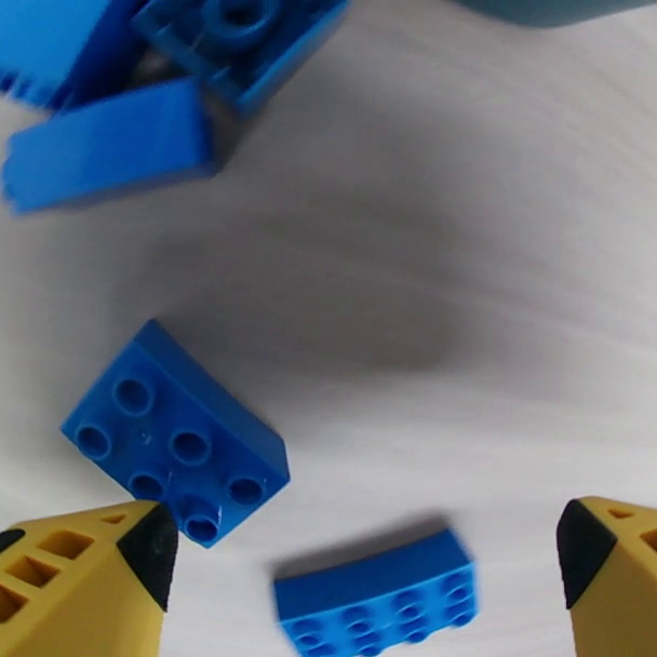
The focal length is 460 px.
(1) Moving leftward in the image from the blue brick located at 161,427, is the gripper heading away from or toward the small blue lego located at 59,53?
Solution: toward
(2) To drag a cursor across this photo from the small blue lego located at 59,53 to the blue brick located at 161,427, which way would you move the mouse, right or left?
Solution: right
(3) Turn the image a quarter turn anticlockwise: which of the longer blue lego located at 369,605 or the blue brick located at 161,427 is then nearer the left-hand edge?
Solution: the blue brick
